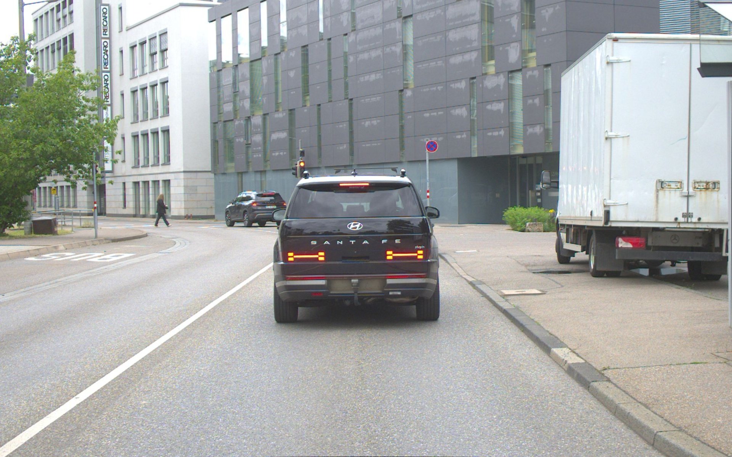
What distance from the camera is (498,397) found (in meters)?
9.67

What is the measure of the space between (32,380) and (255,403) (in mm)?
2456

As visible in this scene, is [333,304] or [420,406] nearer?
[420,406]

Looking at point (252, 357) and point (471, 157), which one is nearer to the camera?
point (252, 357)

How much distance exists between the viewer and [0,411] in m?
9.40

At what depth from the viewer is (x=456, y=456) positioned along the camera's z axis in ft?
24.9

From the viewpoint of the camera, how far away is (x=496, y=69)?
172 ft

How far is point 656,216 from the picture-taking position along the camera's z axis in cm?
1773

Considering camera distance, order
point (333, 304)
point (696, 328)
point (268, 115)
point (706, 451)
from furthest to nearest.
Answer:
point (268, 115)
point (333, 304)
point (696, 328)
point (706, 451)

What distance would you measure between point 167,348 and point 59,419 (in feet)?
13.0

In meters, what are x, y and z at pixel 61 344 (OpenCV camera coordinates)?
(-3.17, 1.26, 13.69)

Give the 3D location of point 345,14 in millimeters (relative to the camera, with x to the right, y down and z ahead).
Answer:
(-877, -10441, 65434)

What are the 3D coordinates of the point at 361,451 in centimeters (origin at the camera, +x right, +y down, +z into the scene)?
(-1, 134, 775)

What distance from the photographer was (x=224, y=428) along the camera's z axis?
854cm

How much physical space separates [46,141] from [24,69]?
3219 mm

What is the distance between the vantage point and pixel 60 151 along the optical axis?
141 ft

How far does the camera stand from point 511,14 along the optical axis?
50721 millimetres

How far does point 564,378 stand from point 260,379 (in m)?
2.47

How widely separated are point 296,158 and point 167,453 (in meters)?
64.6

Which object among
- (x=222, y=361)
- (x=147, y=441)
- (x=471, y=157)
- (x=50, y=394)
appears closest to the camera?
(x=147, y=441)

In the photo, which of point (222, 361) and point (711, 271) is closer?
point (222, 361)

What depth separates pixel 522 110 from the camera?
50478 millimetres

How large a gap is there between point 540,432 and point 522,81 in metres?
43.0
